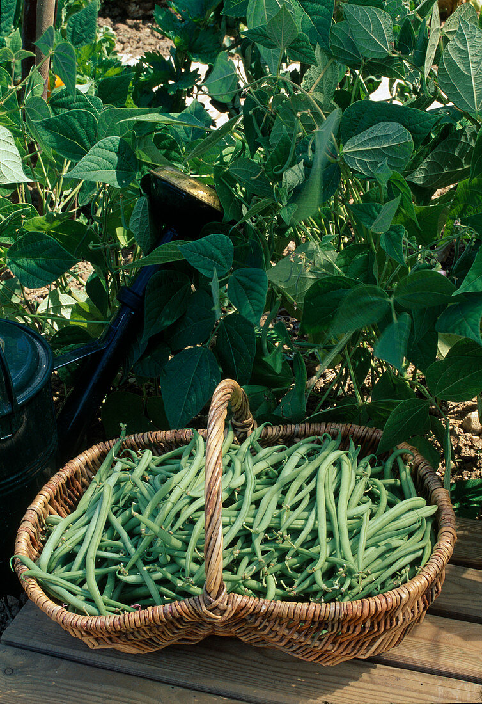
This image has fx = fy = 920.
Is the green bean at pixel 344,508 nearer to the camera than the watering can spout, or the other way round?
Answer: The green bean.
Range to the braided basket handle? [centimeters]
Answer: 85.1 centimeters.
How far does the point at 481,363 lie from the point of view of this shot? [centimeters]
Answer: 98.3 centimeters.
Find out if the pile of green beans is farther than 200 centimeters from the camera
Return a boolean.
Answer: False
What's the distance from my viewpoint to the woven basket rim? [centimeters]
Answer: 85.4 centimeters.
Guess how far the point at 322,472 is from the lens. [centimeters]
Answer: 98.4 centimeters.
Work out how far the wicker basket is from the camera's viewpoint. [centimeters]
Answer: 86.1 centimeters.
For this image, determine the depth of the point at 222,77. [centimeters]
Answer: 97.7 centimeters.
